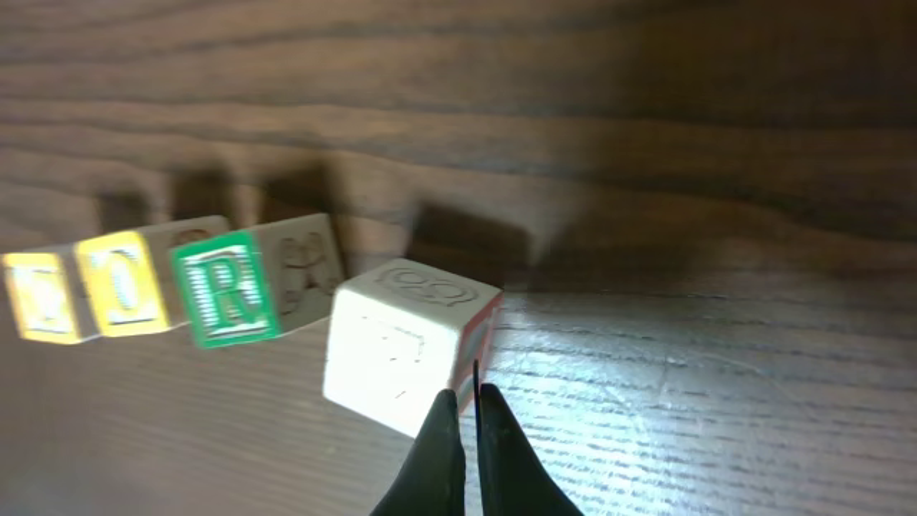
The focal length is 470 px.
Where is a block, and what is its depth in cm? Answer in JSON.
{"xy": [416, 313], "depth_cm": 9.8}
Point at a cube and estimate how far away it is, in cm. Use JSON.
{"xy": [262, 273], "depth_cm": 11.1}
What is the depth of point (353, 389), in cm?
10.6
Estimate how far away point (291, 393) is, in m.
0.157
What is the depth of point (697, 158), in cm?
9.8
